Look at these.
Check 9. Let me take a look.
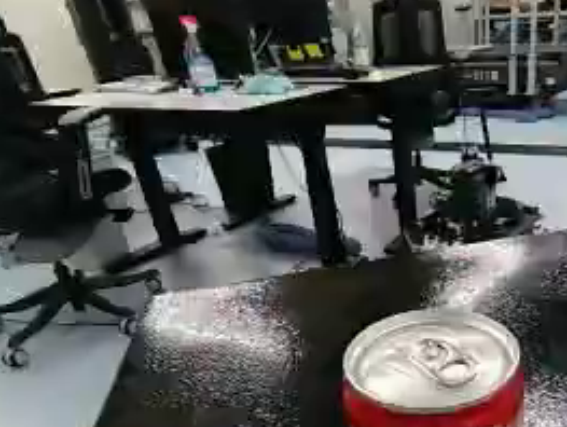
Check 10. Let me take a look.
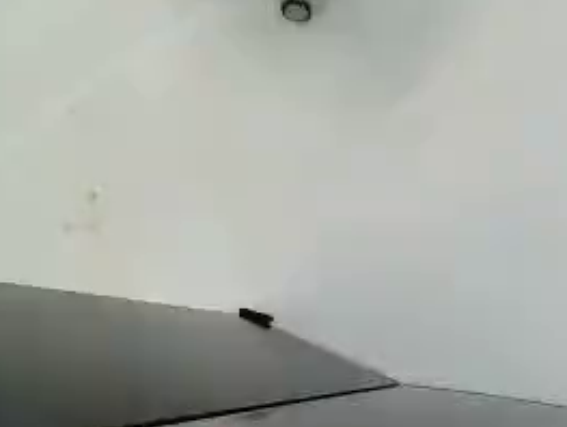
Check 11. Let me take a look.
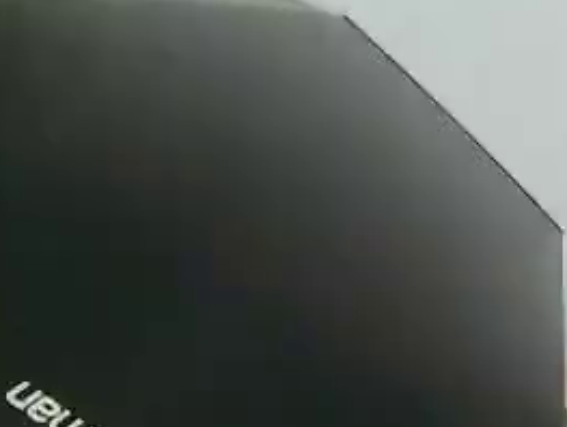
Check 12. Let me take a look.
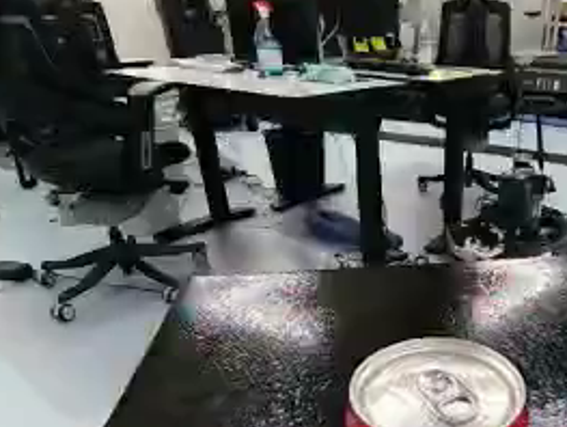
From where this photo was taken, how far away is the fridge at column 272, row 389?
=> 1.0 ft
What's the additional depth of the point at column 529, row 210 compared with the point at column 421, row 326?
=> 5.9 ft
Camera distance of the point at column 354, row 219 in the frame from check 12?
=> 10.0 ft
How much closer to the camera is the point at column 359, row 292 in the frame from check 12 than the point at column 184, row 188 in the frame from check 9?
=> 12.4 ft
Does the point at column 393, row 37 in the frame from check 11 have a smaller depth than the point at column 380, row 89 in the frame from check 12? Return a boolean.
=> true
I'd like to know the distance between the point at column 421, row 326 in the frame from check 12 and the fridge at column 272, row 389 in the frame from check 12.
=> 0.4 ft
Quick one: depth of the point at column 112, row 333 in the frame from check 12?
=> 6.7 ft
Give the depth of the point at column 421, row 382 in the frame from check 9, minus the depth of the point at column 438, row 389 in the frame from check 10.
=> -2.6 ft
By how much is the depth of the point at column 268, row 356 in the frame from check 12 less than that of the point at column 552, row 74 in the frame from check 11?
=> 1.2 ft
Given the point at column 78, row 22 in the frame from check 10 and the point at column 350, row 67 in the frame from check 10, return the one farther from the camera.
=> the point at column 78, row 22 in the frame from check 10
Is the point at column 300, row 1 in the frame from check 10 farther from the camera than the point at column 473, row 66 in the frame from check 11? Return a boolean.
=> true
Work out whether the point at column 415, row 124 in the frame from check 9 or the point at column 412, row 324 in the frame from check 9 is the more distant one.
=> the point at column 415, row 124 in the frame from check 9
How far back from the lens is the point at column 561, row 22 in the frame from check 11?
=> 2.3 ft
